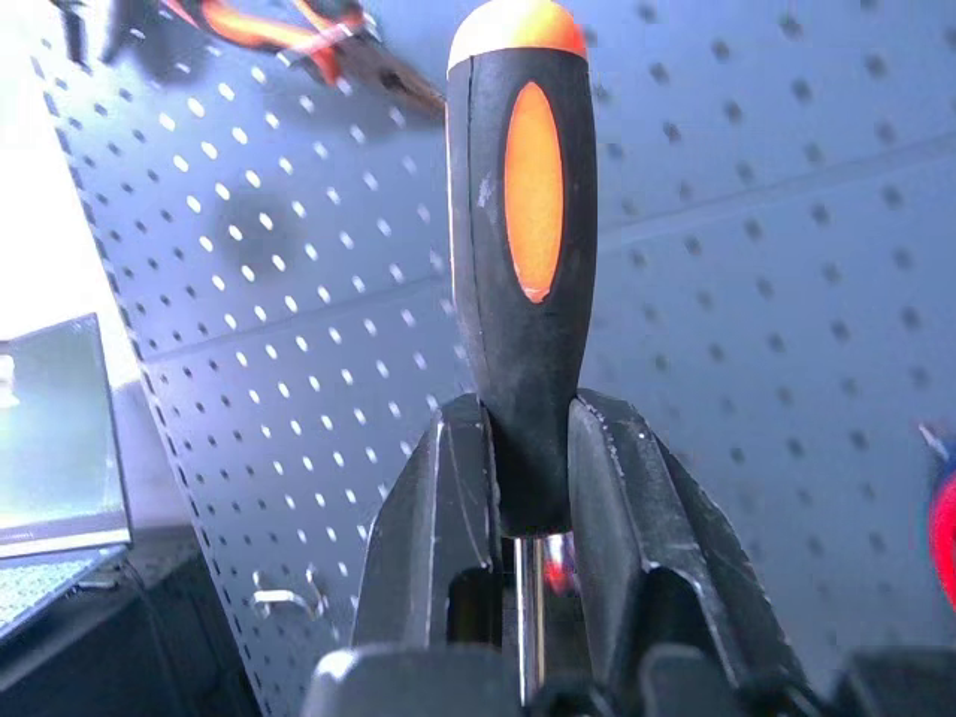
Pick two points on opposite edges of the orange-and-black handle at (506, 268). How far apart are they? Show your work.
Actual size ≈ 2.3 cm
Edges: (453, 268), (593, 268)
Apparent size = 593 - 453 = 140 px
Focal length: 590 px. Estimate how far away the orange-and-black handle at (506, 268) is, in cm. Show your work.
Distance = focal length · actual size / apparent size = 590 · 2.3 / 140 = 9.7 cm
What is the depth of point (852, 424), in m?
0.264
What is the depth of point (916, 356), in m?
0.247
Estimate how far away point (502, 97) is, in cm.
8.9
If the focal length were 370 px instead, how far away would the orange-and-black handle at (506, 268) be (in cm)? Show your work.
Distance = focal length · actual size / apparent size = 370 · 2.3 / 140 = 6.1 cm
